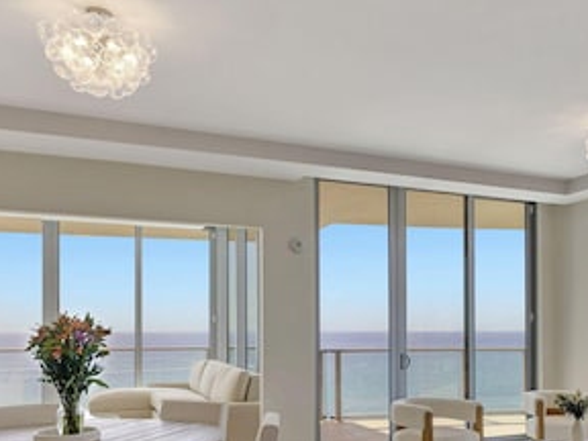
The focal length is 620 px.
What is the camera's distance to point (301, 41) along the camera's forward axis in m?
3.60

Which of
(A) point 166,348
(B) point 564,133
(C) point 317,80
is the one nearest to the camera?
(C) point 317,80

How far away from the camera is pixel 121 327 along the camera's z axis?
28.5 ft

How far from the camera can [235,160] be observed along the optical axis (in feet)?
18.1

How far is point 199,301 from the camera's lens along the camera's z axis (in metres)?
8.80

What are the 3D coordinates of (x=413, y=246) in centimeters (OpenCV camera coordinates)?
(131, 28, 666)

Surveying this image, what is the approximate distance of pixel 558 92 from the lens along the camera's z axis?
4.14m

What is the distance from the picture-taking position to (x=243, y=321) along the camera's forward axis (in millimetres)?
7675

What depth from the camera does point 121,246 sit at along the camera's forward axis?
350 inches

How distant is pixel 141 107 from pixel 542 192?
4.13 meters

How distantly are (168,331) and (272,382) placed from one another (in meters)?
3.29

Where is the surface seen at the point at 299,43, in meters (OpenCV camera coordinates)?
(0.05, -0.95, 3.63)

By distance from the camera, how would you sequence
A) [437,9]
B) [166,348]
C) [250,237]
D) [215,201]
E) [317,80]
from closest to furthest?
[437,9] → [317,80] → [215,201] → [250,237] → [166,348]

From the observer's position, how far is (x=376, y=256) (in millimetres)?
6563

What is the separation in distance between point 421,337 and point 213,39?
4082mm

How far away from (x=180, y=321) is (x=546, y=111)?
594cm

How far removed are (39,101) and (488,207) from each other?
4.61m

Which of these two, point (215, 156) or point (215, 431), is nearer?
point (215, 431)

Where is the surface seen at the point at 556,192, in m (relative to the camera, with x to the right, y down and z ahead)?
(2.86, -0.30, 6.55)

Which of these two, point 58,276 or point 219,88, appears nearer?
point 219,88

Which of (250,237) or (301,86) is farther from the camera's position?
(250,237)

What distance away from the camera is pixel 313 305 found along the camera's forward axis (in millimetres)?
6130

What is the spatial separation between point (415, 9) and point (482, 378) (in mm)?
4717
